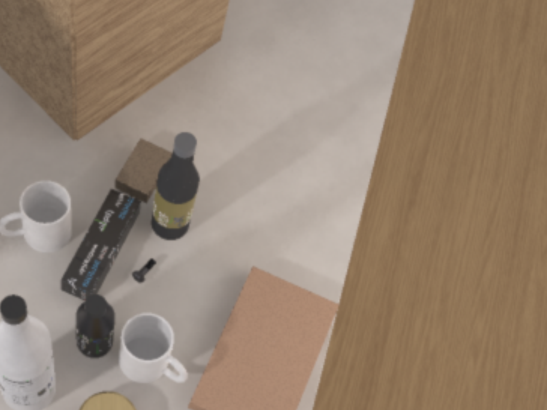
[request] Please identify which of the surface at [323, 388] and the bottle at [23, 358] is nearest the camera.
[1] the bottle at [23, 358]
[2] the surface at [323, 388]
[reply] [1]
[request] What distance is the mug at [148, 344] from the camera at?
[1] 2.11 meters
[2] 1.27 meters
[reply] [2]
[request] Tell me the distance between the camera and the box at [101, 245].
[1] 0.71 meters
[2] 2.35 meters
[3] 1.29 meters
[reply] [3]
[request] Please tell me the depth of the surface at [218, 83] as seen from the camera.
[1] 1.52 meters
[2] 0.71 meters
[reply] [1]
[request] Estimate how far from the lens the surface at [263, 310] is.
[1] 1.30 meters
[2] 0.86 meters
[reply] [1]
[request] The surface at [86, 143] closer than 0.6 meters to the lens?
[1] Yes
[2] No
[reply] [2]
